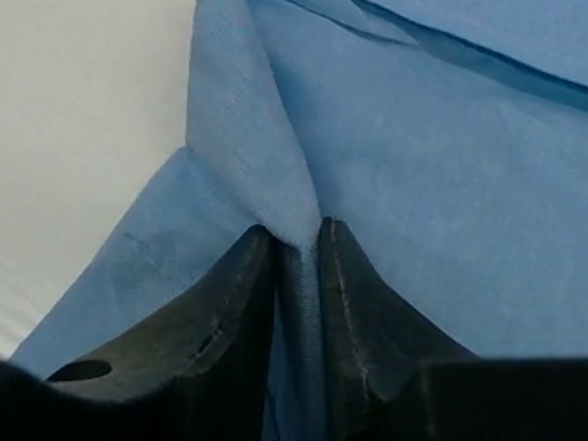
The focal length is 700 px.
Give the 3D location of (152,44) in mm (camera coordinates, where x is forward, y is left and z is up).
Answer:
(198, 41, 51)

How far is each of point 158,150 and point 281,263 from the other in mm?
55

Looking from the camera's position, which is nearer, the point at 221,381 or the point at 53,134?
the point at 221,381

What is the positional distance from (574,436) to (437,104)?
6.55 inches

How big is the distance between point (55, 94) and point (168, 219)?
0.171 feet

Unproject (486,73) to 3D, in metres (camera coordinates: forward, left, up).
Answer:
(0.196, -0.055, 0.043)

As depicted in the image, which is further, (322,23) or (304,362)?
(322,23)

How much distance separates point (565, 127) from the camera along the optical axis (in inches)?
7.40

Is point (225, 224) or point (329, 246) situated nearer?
point (329, 246)

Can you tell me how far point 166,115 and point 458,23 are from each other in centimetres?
8.8

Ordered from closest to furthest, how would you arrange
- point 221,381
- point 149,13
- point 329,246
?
point 221,381, point 329,246, point 149,13

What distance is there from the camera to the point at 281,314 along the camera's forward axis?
14.6 centimetres

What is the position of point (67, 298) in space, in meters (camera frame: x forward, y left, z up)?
(0.170, 0.053, -0.018)

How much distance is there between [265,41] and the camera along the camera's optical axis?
7.70 inches

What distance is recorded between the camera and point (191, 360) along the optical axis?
8.0 cm

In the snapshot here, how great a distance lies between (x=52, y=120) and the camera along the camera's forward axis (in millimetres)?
189

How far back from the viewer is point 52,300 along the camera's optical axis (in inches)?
6.67

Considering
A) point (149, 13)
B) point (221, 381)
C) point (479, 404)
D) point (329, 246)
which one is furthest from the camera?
point (149, 13)

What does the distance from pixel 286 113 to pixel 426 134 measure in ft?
0.125

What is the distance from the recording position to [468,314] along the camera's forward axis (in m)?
0.170

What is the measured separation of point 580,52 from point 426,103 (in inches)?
1.93

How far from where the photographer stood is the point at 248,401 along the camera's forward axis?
4.02 inches

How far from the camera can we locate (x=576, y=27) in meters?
0.199
